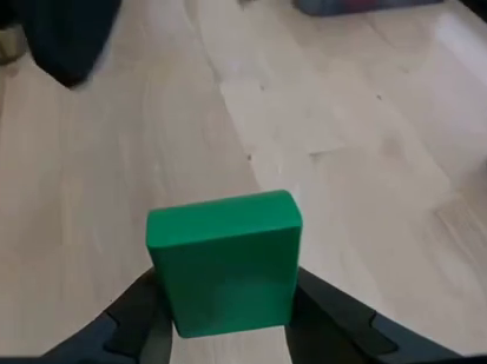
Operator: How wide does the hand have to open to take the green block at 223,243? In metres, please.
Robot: approximately 0.030 metres
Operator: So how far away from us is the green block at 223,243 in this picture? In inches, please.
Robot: approximately 3.0 inches
